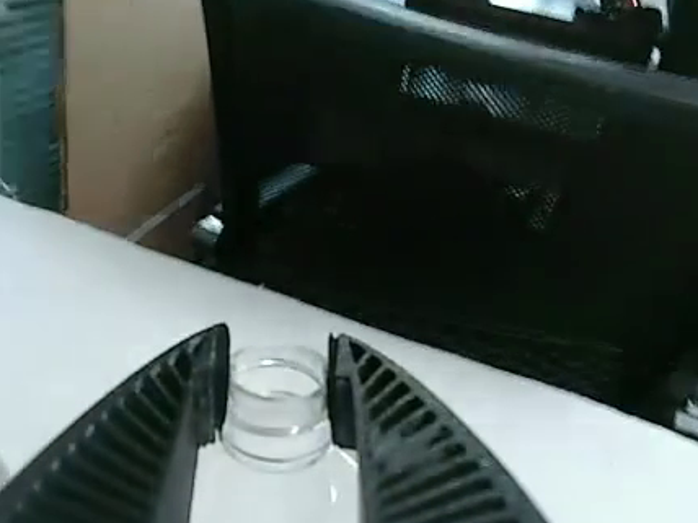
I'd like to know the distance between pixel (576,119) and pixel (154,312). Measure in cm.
around 30.1 cm
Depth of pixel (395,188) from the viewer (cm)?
around 55.8 cm
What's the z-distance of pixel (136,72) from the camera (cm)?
around 128.3 cm
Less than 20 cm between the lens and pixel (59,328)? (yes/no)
no
